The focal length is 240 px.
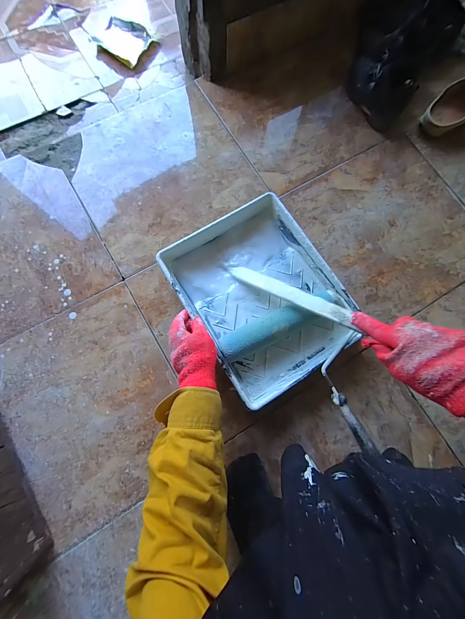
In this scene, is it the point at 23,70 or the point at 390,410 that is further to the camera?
the point at 23,70

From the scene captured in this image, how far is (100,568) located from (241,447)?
1.029 ft

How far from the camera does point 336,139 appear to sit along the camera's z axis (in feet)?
2.068

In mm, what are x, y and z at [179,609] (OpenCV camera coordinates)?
(-49, 275, 223)

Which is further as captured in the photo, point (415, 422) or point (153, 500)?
point (415, 422)

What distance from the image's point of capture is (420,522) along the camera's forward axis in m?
0.175

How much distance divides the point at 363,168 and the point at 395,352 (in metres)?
0.535

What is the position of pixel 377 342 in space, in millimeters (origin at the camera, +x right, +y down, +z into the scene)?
(199, 46, 335)

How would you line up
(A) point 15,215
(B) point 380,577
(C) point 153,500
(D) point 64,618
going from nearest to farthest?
(B) point 380,577 → (C) point 153,500 → (D) point 64,618 → (A) point 15,215

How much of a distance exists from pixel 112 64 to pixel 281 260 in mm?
758

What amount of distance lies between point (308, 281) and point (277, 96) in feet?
1.707

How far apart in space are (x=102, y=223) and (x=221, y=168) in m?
0.314

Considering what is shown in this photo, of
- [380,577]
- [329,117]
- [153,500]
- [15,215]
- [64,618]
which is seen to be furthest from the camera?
[329,117]

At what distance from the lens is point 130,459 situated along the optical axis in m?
0.468

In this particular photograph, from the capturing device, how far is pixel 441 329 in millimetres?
292

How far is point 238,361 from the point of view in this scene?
0.477m

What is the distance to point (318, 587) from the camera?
0.149 meters

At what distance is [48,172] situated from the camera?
22.86 inches

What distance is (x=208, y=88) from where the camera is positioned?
0.642 metres

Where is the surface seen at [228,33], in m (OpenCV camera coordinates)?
(-0.010, -0.643, 0.569)

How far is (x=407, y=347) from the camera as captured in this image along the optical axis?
0.292 metres

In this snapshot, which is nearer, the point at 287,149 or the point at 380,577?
the point at 380,577

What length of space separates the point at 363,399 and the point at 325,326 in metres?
0.173
